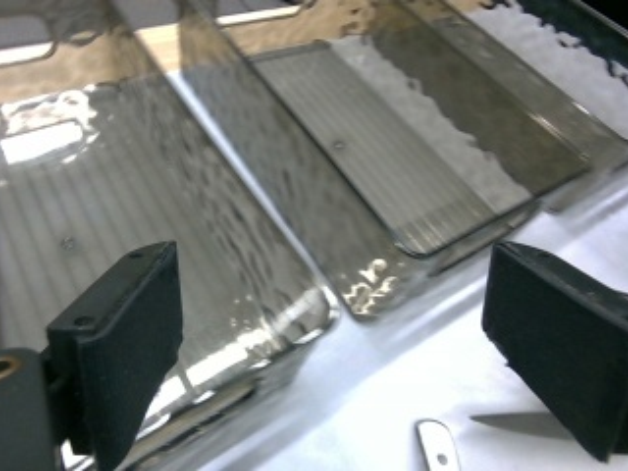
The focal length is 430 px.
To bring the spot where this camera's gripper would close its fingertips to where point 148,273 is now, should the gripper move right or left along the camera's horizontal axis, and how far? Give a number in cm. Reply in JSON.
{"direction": "left", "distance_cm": 3.8}

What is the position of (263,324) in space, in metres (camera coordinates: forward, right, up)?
(0.231, -0.027, -0.049)

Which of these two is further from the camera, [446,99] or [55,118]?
[446,99]

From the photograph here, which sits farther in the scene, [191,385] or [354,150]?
[354,150]

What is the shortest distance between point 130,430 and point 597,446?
3.11 inches

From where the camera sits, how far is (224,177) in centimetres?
20.2

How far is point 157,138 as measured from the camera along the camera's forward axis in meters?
0.272

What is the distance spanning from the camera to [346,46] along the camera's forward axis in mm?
392

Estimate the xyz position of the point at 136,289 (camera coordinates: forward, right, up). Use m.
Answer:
(0.075, -0.032, -0.010)

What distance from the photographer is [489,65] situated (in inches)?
12.96

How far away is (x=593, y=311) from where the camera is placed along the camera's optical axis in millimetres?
71

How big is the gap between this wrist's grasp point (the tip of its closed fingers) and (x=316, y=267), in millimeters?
149

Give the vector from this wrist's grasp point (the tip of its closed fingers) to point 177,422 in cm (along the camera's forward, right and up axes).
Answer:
(2.5, -5.2, -5.5)

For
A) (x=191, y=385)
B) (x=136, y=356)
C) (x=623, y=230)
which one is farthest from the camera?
(x=623, y=230)

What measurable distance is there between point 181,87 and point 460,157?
22.6 cm

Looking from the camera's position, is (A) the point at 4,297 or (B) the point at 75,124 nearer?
(A) the point at 4,297

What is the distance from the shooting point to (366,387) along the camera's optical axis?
0.226 metres

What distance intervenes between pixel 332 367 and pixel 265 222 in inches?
3.70

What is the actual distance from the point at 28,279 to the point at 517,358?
9.07 inches

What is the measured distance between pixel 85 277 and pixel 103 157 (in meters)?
0.089

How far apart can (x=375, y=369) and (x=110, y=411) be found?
186 mm

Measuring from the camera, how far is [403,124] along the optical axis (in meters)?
0.359

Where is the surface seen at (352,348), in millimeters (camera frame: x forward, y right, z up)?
(238, 21, -63)

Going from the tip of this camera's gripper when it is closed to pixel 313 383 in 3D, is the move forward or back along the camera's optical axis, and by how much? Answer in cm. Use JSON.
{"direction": "forward", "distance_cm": 10.8}

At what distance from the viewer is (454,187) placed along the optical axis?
0.328 meters

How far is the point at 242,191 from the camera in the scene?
0.631 feet

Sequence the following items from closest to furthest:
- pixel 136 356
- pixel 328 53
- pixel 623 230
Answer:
pixel 136 356, pixel 623 230, pixel 328 53
